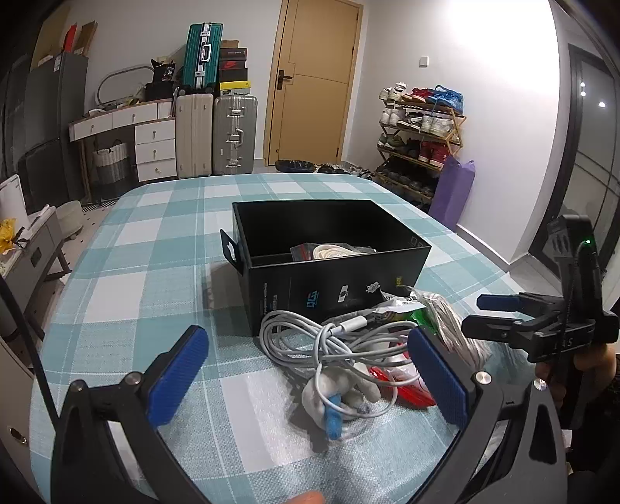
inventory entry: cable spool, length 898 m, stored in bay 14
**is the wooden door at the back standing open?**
no, it's shut

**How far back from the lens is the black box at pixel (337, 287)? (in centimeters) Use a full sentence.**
The camera is separated from the black box at pixel (337, 287) by 19.1 cm.

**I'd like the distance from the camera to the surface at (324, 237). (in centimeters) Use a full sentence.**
The surface at (324, 237) appears at a camera distance of 30.3 cm.

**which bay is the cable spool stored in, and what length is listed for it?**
the cable spool is in bay 14 and its listed length is 898 m.

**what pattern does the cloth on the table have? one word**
checkered

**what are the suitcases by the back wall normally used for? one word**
travel

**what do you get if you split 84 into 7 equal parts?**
12 in each part

